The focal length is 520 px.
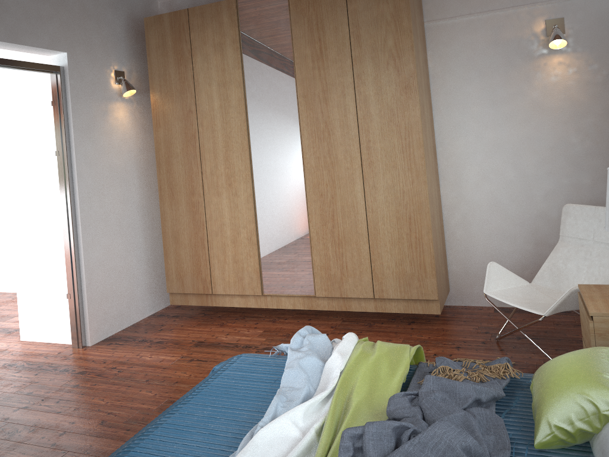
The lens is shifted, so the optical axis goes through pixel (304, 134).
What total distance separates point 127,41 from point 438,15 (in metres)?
2.63

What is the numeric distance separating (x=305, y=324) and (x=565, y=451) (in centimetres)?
244

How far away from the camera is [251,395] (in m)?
2.19

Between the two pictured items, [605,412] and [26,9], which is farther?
[26,9]

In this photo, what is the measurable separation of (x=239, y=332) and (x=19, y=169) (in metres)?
2.14

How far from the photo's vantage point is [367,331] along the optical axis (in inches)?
143

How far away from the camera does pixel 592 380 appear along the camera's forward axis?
5.46 feet

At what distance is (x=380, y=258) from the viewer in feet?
11.8

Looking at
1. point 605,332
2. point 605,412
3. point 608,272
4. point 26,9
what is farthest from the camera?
point 26,9

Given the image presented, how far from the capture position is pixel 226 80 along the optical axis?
4.04 m

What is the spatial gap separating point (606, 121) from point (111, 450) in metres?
3.58

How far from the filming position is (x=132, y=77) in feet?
14.9

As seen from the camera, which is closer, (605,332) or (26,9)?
(605,332)

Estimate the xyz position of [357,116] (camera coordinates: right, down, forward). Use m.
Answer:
(0.37, -0.13, 3.66)

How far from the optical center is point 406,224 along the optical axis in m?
3.53

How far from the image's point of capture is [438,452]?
4.57ft

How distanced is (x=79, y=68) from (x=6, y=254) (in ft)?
10.0

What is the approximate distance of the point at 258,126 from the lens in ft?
13.0

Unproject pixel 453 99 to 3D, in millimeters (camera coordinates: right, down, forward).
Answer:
(1144, -266, 3986)

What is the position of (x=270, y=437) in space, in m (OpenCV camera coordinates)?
(-0.11, 1.01, 1.73)

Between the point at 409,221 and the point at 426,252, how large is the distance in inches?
9.1

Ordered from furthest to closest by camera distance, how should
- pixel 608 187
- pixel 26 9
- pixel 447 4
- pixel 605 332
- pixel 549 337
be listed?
pixel 447 4 > pixel 26 9 > pixel 549 337 > pixel 608 187 > pixel 605 332

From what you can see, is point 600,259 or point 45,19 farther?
point 45,19
